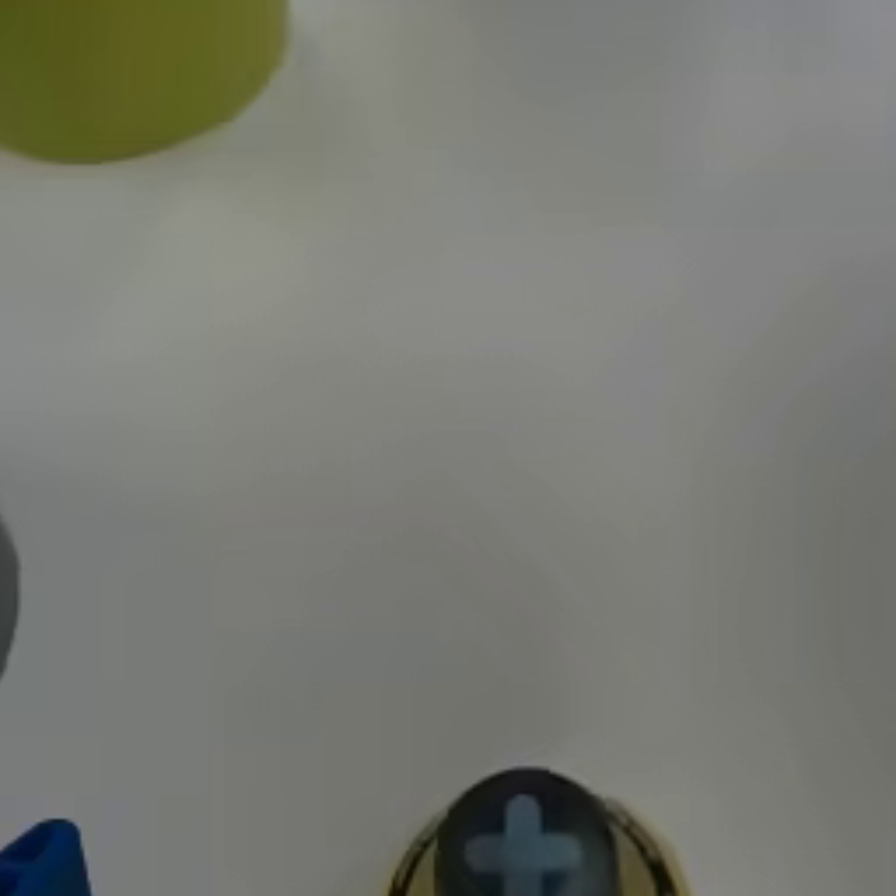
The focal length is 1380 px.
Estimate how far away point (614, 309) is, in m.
0.541
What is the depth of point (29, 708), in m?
0.449
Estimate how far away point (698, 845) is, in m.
0.426
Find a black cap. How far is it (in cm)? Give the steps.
Location: (516, 873)
Edge pixels: (435, 873), (617, 873)
Size in pixels = 617 − 435 = 182 px
True size ≈ 2.9 cm
Depth = focal length × true size / size in pixels = 1380 × 2.9 / 182 = 22.0 cm
